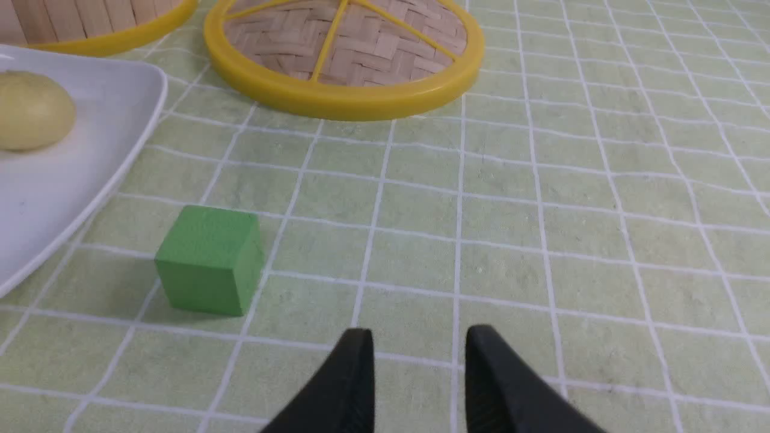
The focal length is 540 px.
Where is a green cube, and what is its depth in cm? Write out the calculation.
Position in the image: (211, 260)
Opposite edges: (156, 253), (262, 268)
Apparent size = √((262 - 156)² + (268 - 253)²) = 107 px
Physical size ≈ 5.0 cm
Distance from the camera = focal length × physical size / apparent size = 540 × 5.0 / 107 = 25.2 cm
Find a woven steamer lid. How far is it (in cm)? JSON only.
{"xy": [343, 53], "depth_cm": 38.9}
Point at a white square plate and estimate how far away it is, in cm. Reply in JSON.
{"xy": [73, 180], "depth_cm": 30.2}
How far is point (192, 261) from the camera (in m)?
0.229
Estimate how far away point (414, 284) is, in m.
0.275
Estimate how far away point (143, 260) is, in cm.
27.1
